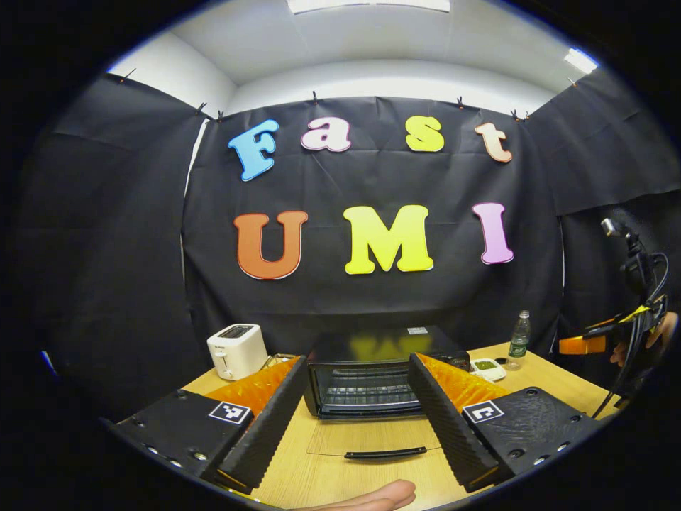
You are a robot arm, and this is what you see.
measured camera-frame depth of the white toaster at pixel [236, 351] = 20.1 inches
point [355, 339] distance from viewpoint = 19.5 inches
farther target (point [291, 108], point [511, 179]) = Point [291, 108]
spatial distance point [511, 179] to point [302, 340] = 46.4 inches
